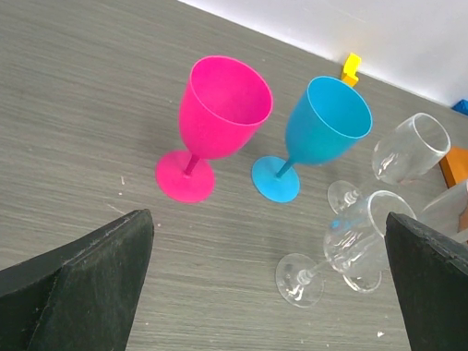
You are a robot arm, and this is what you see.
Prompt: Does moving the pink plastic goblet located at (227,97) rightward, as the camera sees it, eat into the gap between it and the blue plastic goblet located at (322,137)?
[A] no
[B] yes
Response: [B] yes

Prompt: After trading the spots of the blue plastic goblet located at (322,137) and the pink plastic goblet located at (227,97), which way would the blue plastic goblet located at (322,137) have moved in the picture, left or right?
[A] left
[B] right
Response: [A] left

